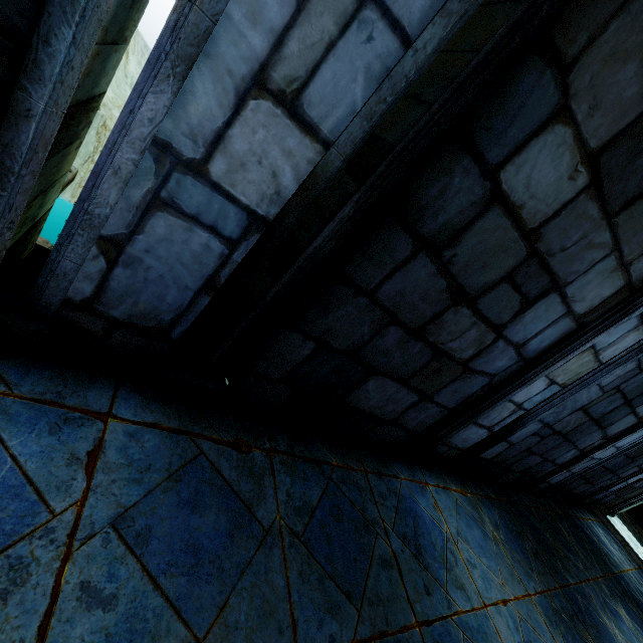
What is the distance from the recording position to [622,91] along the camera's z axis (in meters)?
1.59

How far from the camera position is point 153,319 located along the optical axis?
1.78m

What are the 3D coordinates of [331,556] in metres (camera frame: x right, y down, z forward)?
(0.06, 1.49, 2.04)

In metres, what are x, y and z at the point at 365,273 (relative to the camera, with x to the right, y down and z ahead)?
(0.26, -0.29, 1.92)

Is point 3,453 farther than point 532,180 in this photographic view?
No

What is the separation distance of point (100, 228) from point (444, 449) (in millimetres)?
4011

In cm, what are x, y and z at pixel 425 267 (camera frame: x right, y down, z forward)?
(65, -33, 200)

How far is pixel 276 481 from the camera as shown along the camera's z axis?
2.15m

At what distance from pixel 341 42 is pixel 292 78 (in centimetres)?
22

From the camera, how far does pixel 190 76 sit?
1.17 meters

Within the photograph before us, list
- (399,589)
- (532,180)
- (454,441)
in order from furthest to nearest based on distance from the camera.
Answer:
(454,441) > (399,589) > (532,180)

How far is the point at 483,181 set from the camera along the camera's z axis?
1.72 metres

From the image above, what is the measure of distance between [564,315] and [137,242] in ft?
10.3

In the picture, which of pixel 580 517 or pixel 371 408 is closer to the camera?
pixel 371 408

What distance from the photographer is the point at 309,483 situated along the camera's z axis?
234cm

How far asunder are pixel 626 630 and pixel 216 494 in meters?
6.74

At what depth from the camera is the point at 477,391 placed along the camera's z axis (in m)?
3.19

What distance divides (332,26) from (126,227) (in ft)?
3.81

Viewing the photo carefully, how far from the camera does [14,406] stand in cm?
143

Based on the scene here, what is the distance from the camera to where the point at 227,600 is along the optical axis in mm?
1489

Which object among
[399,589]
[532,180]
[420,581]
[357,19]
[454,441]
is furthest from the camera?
[454,441]

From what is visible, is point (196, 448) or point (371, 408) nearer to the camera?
point (196, 448)

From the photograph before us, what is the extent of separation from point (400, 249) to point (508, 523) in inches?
178
